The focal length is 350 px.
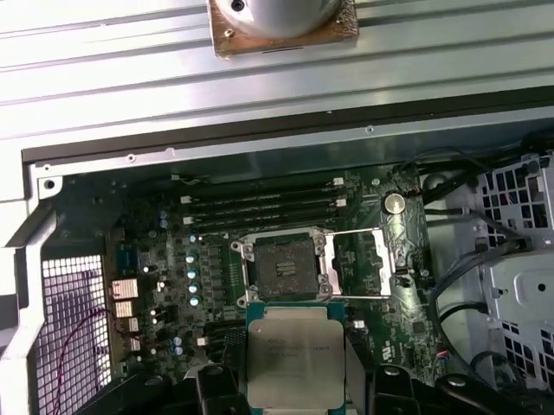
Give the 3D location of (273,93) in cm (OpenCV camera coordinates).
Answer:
(-0.1, -12.7, 37.0)

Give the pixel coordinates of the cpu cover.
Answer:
(381, 260)

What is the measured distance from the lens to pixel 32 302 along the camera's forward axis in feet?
0.68

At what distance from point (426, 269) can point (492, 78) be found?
218 mm

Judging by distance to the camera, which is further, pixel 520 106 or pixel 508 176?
pixel 508 176

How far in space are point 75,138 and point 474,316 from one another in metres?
0.46

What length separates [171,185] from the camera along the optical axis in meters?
0.33

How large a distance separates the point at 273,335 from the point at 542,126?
27.2cm

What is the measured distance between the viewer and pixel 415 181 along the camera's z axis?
0.34 meters

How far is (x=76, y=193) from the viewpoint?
23.2cm

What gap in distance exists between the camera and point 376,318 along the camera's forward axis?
0.33 m

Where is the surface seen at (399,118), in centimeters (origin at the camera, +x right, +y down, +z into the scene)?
(7.0, -5.3, 19.4)

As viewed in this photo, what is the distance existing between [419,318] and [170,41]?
0.39 m

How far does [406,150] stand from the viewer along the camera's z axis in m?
0.29

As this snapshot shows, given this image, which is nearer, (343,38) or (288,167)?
(288,167)

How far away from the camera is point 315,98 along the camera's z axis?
0.37 metres

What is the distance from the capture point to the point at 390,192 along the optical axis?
339 millimetres

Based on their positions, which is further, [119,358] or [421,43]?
[421,43]
